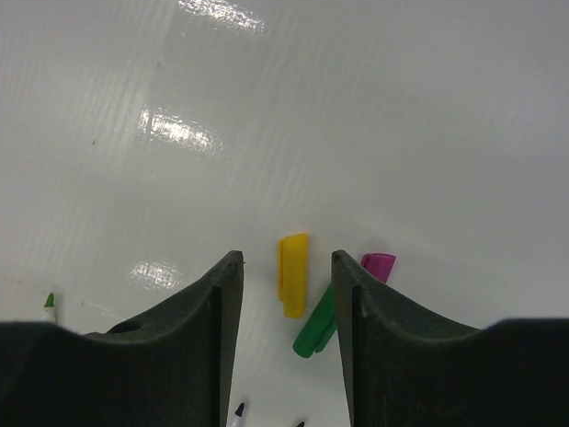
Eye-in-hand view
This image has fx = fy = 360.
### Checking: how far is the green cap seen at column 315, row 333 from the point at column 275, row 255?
It's about 1.7 inches.

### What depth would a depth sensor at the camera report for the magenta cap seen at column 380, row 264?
6.8 inches.

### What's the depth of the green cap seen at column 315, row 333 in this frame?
Depth: 7.0 inches.

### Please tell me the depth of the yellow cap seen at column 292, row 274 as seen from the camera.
About 7.0 inches.

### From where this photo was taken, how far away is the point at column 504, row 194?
About 6.8 inches from the camera.

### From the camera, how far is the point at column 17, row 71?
That's 6.9 inches.

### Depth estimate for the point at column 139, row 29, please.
It's 6.7 inches away.

